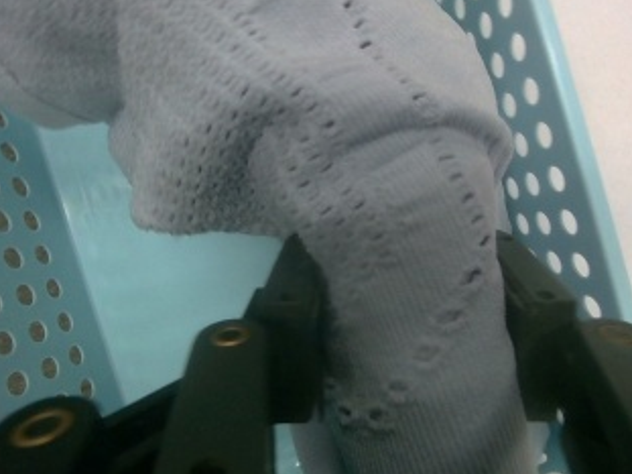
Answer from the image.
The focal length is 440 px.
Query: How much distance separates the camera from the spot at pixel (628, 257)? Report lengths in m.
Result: 0.209 m
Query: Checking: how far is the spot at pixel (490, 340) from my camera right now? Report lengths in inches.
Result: 3.1 in
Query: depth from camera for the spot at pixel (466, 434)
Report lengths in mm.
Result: 77 mm
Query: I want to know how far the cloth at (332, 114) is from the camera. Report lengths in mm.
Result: 77 mm
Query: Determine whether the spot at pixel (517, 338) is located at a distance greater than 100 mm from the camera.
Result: nope
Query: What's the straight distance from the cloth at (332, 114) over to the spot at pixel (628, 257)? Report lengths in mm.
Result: 206 mm
